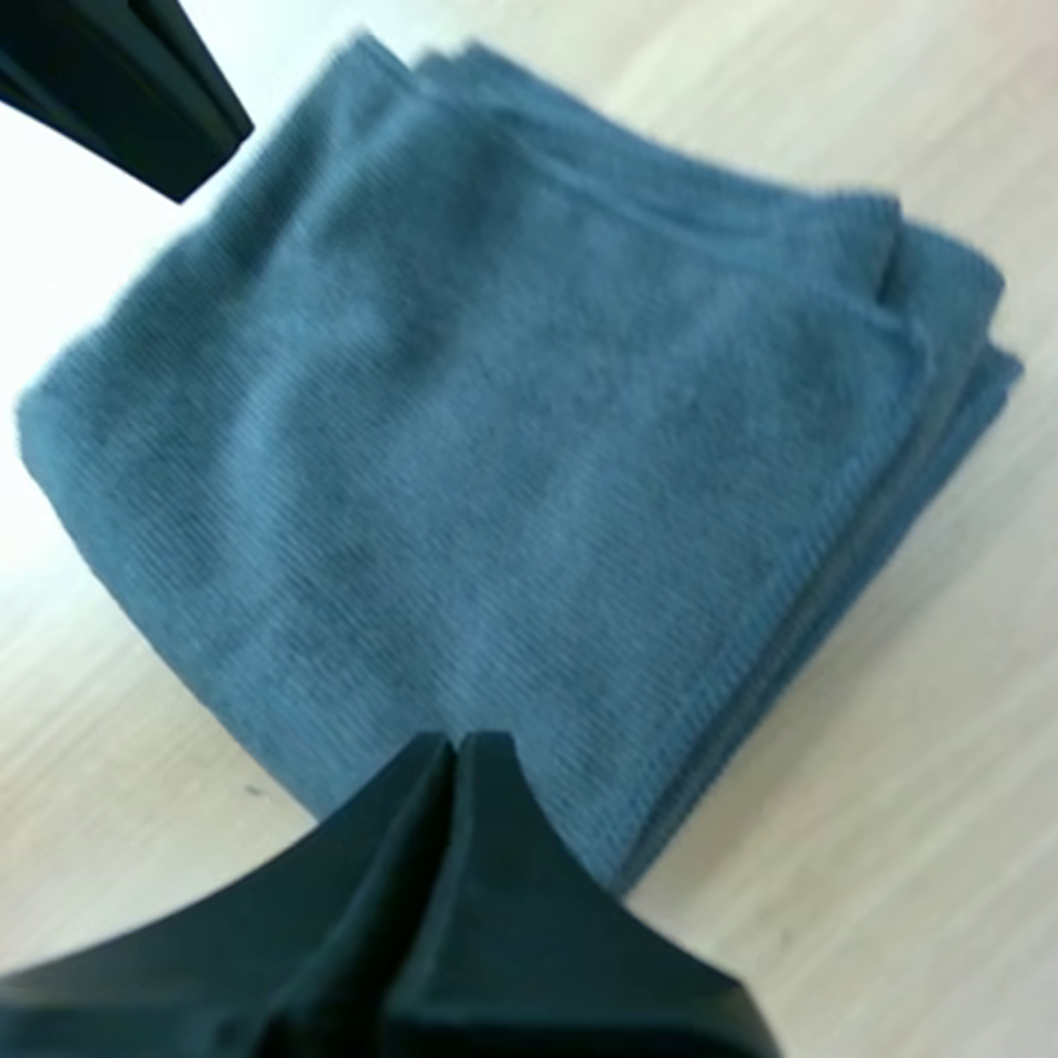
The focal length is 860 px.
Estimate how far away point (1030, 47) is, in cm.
19.7
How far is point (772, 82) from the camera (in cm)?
21.4
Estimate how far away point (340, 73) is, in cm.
22.4
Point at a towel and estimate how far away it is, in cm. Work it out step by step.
Pixel: (523, 419)
Edges: (247, 746), (700, 162)
Span in the image = √((700 - 247)² + (746 - 162)²) = 739 px
Actual span ≈ 17.4 cm
Depth = focal length × actual span / span in the image = 860 × 17.4 / 739 = 20.2 cm
